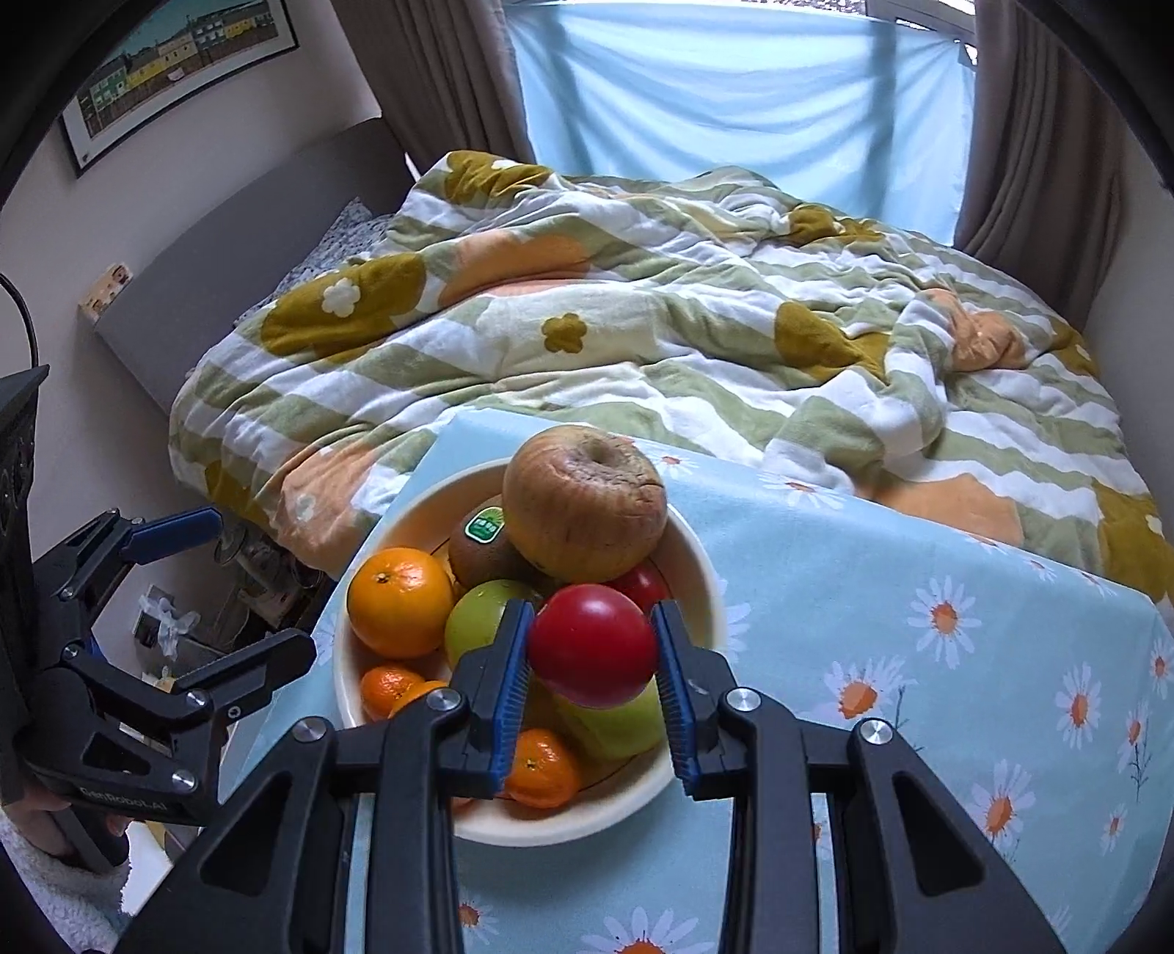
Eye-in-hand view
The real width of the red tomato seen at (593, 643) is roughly 3.1 cm.
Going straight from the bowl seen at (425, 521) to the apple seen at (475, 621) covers 9.2 cm.
